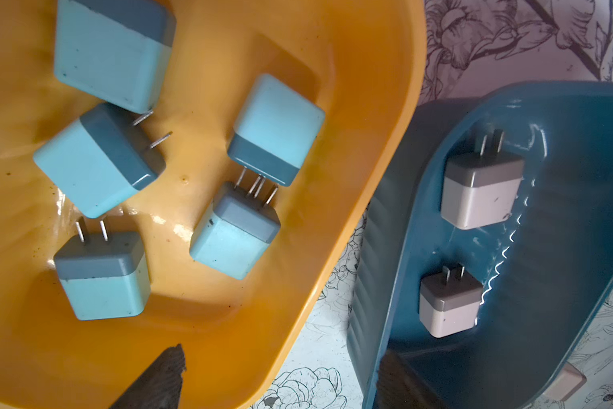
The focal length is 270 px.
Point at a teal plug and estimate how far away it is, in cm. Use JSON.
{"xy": [100, 262], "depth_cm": 15.4}
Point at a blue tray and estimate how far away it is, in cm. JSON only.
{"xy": [593, 134], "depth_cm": 17.8}
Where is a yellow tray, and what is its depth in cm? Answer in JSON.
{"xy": [333, 32], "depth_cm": 15.0}
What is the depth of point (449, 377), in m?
0.26
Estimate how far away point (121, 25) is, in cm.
11.5
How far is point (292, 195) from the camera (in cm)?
18.6
